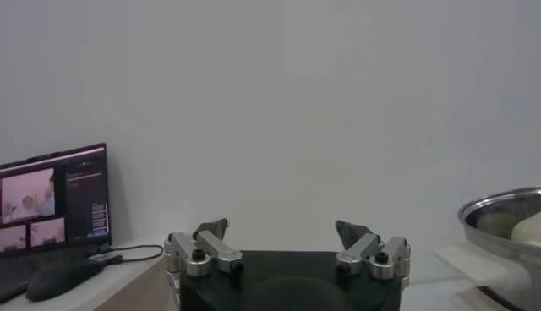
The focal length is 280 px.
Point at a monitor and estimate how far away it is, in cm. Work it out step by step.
Position in the image: (53, 185)
Edge pixels: (48, 155), (58, 248)
Size in the image = √((58 - 48)² + (248 - 155)²) = 94 px
Real size ≈ 23.6 cm
Distance = focal length × real size / size in the image = 280 × 23.6 / 94 = 70.3 cm
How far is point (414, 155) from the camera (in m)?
0.60
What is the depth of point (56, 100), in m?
0.72
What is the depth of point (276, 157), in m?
0.65
